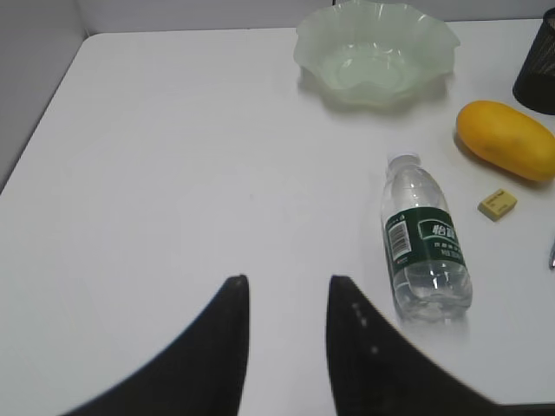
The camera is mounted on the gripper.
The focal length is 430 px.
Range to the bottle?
33.8 centimeters
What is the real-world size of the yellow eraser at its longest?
3.5 centimeters
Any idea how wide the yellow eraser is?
2.3 centimeters
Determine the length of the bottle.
16.4 centimeters
